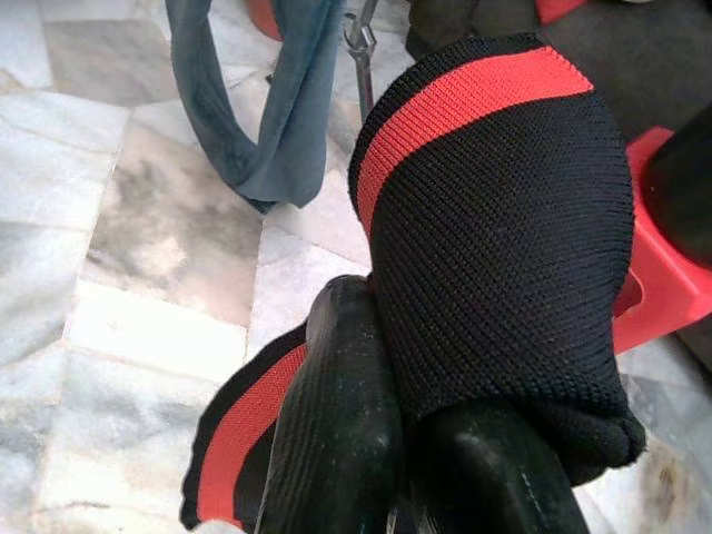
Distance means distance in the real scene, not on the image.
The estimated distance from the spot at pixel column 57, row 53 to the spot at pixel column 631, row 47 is 119.8 cm.
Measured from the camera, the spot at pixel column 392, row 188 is 7.7 cm away.
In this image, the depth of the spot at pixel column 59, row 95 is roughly 94.5 cm.
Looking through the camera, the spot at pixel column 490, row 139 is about 7.2 cm away.
